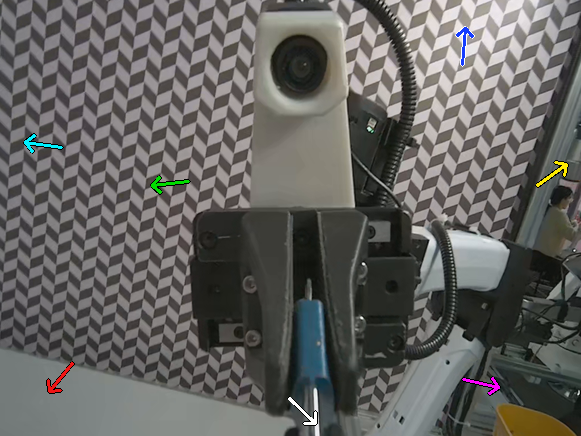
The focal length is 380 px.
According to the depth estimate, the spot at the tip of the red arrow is 64.3 cm from the camera.
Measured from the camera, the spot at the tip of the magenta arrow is 98.8 cm away.
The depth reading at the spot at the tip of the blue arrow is 63.7 cm.
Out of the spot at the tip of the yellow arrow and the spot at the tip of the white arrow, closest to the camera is the spot at the tip of the white arrow.
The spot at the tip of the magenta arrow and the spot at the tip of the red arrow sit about 103.0 cm from each other.
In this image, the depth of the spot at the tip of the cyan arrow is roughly 70.6 cm.
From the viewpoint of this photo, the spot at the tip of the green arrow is 71.5 cm away.
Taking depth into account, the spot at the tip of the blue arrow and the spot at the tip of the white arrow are 70.9 cm apart.
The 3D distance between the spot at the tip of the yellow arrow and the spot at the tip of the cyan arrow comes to 94.6 cm.
